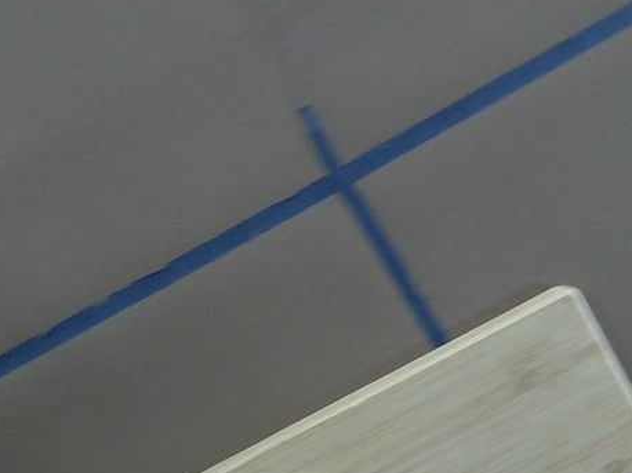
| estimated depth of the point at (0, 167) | 31.1 cm. |
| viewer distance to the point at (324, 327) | 31.6 cm. |
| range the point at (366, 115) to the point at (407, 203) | 4.7 cm. |
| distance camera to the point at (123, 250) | 31.3 cm. |
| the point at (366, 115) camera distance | 31.7 cm. |
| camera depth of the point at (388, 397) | 30.1 cm. |
